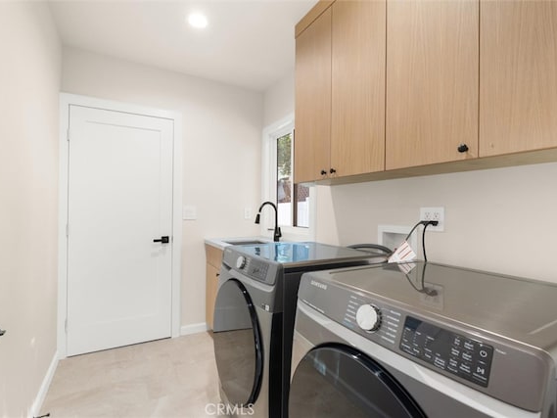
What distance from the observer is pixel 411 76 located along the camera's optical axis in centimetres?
111

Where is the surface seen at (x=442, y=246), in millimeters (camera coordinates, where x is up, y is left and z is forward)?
(-173, -762, 1348)

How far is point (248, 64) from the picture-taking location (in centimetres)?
256

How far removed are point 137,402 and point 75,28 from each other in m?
2.67

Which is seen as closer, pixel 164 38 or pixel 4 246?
pixel 4 246

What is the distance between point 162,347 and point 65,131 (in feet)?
6.58

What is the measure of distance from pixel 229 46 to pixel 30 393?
265cm

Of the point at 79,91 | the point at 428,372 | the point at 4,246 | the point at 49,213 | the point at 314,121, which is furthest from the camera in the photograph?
the point at 79,91

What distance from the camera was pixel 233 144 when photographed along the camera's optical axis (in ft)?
9.87

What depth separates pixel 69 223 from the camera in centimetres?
228

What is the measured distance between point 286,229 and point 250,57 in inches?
62.2

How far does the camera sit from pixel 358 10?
1345 mm

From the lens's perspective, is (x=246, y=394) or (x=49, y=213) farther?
(x=49, y=213)

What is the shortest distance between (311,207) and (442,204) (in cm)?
103

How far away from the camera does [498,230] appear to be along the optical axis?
1163 mm

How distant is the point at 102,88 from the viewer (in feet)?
7.90

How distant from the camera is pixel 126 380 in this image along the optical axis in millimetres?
1991

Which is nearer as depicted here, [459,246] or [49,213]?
[459,246]

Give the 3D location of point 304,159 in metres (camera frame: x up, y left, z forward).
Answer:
(0.30, -0.16, 1.73)

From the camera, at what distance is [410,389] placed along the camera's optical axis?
1.99 ft

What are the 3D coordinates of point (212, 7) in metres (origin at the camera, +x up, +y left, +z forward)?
(1.32, 0.43, 1.84)

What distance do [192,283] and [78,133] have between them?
166 centimetres

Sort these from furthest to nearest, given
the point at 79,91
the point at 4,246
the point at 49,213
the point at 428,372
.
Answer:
the point at 79,91 > the point at 49,213 > the point at 4,246 > the point at 428,372
